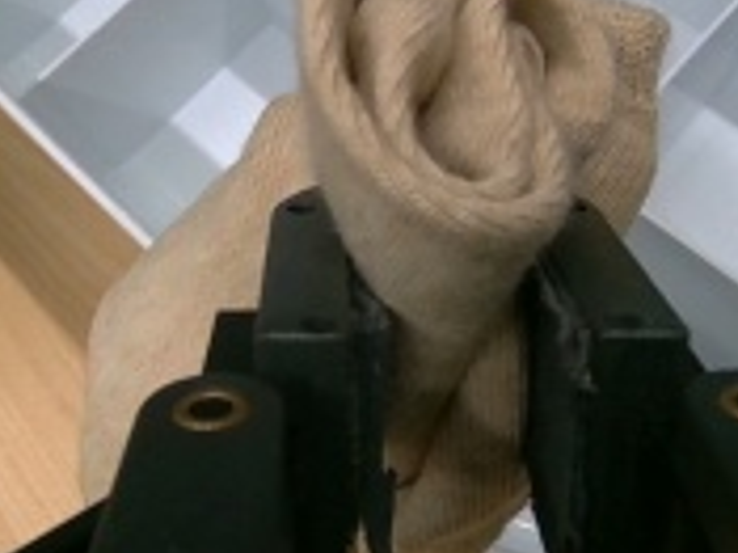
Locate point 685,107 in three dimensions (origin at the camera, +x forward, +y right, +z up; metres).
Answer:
(0.247, 0.086, 0.046)

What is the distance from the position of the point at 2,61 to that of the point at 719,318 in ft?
0.760

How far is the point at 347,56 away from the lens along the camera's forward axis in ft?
0.254

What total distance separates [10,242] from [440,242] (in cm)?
24.5

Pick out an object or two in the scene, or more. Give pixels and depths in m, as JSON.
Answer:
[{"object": "rolled beige sock", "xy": [449, 141], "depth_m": 0.080}]

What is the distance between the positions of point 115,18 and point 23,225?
8.4 cm

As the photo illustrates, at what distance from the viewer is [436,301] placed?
81 millimetres

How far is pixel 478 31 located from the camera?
0.261 feet

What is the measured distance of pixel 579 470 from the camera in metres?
0.075

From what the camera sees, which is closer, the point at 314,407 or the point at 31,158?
the point at 314,407

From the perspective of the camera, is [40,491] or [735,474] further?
[40,491]

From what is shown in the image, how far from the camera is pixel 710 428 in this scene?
0.215 feet

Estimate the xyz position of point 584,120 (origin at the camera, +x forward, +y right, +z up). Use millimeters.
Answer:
(84, 20, 14)

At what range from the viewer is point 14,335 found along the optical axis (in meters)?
0.279

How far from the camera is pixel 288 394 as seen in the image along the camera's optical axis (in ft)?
0.233

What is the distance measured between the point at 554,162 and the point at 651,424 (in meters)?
0.022

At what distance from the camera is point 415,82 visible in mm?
78

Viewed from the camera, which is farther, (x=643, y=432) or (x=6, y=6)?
(x=6, y=6)
